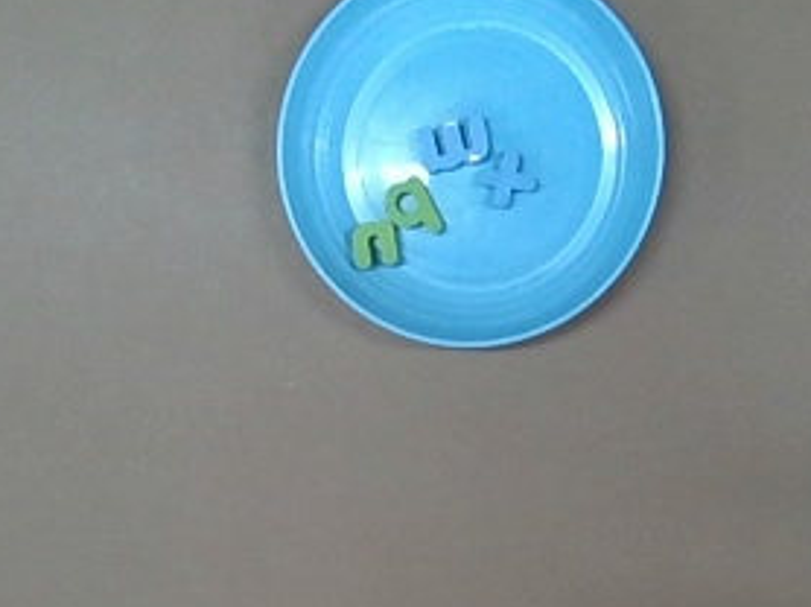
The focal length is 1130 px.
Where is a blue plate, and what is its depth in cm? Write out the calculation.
Position in the image: (468, 129)
Opposite edges: (281, 148), (663, 148)
Apparent size = 663 − 281 = 382 px
Physical size ≈ 19.8 cm
Depth = focal length × physical size ÷ apparent size = 1130 × 19.8 ÷ 382 = 58.6 cm
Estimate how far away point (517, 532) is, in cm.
63.3
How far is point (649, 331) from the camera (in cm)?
61.3
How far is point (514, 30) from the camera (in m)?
0.59
